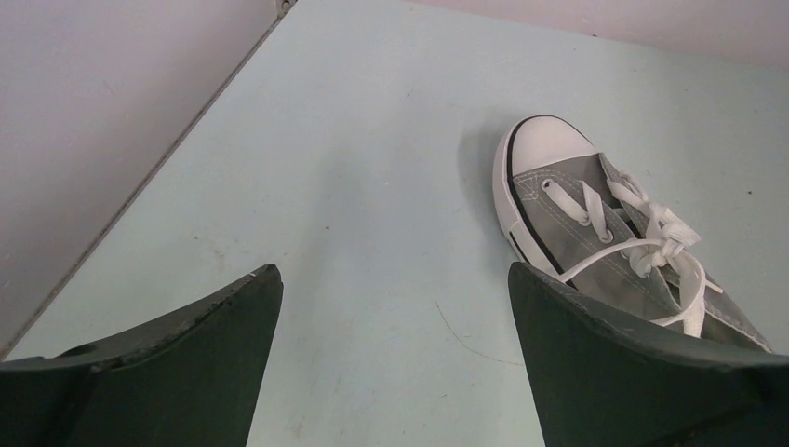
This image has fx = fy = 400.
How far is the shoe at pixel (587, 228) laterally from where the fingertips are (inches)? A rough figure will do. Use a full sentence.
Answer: The sideways correction needed to align the end effector with the shoe at pixel (587, 228) is 5 inches right.
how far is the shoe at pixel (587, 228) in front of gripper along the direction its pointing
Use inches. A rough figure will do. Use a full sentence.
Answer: To be level with the shoe at pixel (587, 228), the gripper must still advance 3 inches.
